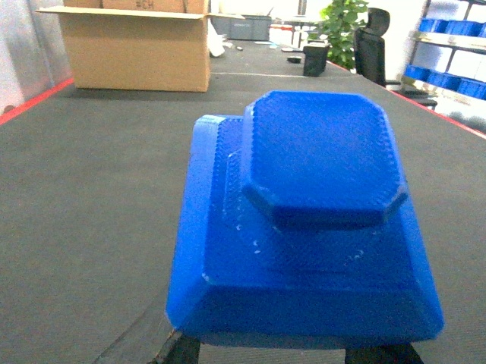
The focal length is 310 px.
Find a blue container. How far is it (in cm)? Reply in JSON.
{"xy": [299, 253], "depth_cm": 6.1}
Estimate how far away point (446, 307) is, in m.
0.351
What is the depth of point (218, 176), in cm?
6.6
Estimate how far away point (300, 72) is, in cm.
153.7
